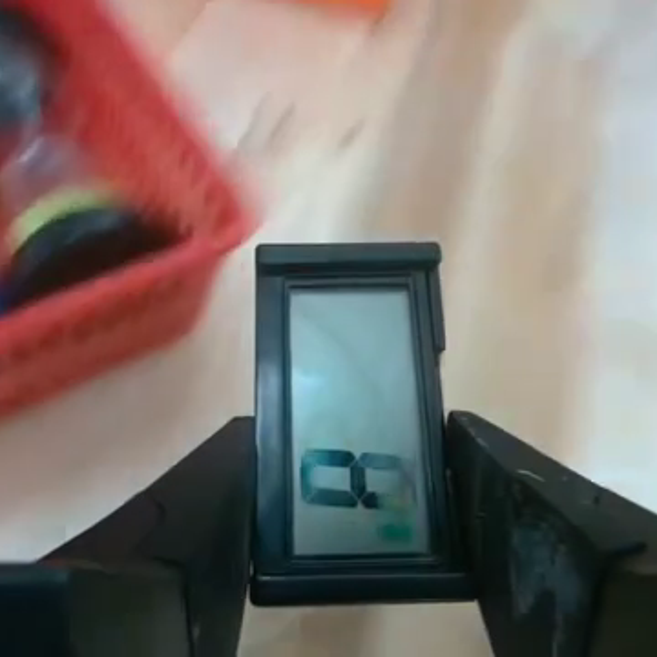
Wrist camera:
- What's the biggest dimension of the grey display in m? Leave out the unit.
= 0.044
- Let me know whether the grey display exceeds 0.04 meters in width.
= No.
